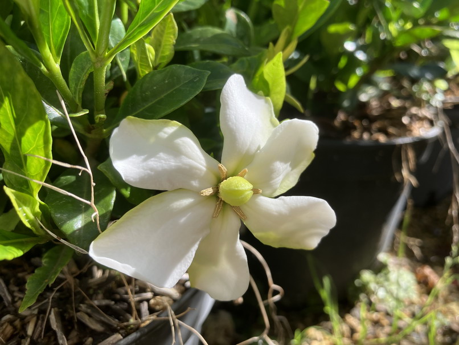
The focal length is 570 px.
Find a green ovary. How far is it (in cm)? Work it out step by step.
Position in the image: (236, 191)
Endpoints: (219, 191), (252, 191)
Span in the image = 252 − 219 = 33 px
Real span ≈ 1.0 cm
Distance from the camera = focal length × real span ÷ span in the image = 570 × 1.0 ÷ 33 = 17.3 cm
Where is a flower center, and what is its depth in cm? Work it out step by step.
Position in the image: (231, 191)
Endpoints: (199, 193), (261, 189)
Span in the image = √((261 − 199)² + (193 − 189)²) = 62 px
Real span ≈ 2.0 cm
Distance from the camera = focal length × real span ÷ span in the image = 570 × 2.0 ÷ 62 = 18.4 cm
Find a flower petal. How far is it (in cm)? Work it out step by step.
Position in the image: (156, 237)
Endpoints: (104, 264), (213, 206)
Span in the image = √((213 − 104)² + (264 − 206)²) = 123 px
Real span ≈ 3.8 cm
Distance from the camera = focal length × real span ÷ span in the image = 570 × 3.8 ÷ 123 = 17.6 cm
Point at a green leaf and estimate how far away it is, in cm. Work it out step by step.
Position in the image: (162, 92)
Endpoints: (115, 118), (208, 72)
Span in the image = √((208 − 115)² + (118 − 72)²) = 104 px
Real span ≈ 3.5 cm
Distance from the camera = focal length × real span ÷ span in the image = 570 × 3.5 ÷ 104 = 19.2 cm
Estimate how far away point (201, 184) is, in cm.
18.4
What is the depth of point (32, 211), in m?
0.181
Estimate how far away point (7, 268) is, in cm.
23.0
